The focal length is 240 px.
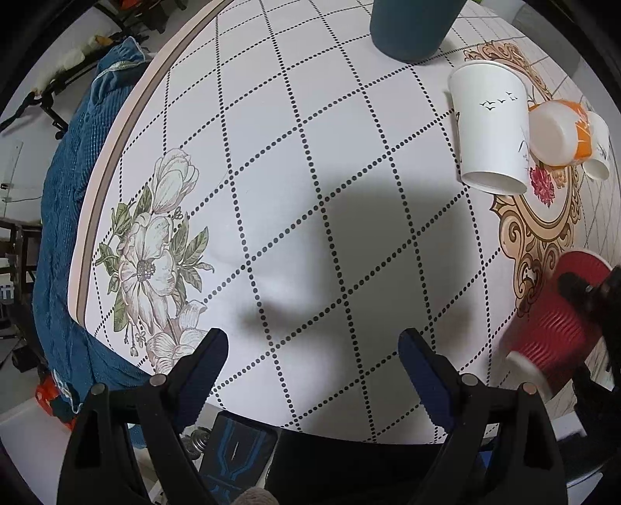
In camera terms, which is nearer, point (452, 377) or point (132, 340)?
point (452, 377)

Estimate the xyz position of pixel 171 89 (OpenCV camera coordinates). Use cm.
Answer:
(-13.9, -17.2, 15.6)

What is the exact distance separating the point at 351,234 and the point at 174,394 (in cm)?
13.5

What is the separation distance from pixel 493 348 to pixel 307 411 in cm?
16.8

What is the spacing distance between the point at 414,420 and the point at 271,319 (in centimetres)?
15.0

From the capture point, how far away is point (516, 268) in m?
0.152

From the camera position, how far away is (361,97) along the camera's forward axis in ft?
0.500

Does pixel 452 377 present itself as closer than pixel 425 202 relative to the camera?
Yes

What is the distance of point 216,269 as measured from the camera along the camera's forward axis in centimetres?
15.9

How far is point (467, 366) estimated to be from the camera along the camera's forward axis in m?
0.155

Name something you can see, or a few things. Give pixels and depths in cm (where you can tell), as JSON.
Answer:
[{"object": "white paper cup", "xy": [491, 128], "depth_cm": 10.1}, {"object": "dark teal cylinder", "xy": [410, 26]}, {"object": "white table", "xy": [311, 156], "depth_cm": 15.5}, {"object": "orange-and-white cup", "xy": [559, 131]}, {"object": "blue cloth", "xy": [74, 186]}]

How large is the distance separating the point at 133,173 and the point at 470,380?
0.884ft

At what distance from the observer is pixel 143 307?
0.162 m

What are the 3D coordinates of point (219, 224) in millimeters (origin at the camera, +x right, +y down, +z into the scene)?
(-66, -28, 158)

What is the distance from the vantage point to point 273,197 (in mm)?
157

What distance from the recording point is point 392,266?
0.512 ft

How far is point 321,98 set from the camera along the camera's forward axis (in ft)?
0.503
